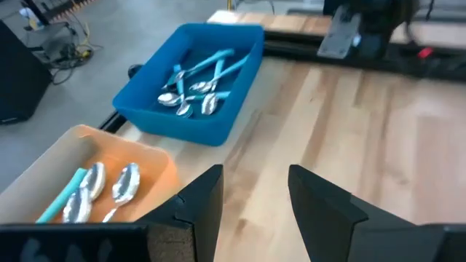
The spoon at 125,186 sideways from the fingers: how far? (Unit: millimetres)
Estimate: 160 mm left.
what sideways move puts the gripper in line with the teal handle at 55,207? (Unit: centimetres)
It comes to 26.3 cm left.
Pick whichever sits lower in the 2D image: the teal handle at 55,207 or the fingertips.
In the 2D image, the teal handle at 55,207 appears lower than the fingertips.
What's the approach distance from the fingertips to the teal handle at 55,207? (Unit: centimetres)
About 17.6 cm.
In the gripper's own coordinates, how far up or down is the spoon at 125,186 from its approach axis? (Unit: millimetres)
You'd move 123 mm down.
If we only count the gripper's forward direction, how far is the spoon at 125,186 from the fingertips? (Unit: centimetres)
18.0 cm from the fingertips.
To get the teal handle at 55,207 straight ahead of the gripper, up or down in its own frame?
The gripper should go down.
